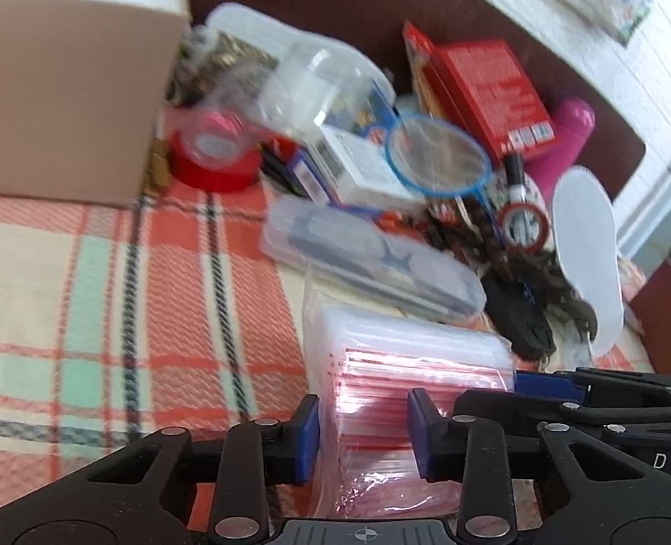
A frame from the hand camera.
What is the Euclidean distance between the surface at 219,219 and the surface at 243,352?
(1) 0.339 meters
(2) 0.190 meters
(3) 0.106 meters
(3)
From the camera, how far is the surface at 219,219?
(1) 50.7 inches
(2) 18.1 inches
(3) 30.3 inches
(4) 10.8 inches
(4)
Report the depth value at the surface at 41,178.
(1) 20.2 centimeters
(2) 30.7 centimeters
(1)
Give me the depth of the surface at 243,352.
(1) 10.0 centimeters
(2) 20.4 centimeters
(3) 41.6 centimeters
(2)
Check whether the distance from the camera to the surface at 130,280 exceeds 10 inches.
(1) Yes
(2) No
(2)
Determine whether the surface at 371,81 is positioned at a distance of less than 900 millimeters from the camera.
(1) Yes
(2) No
(1)
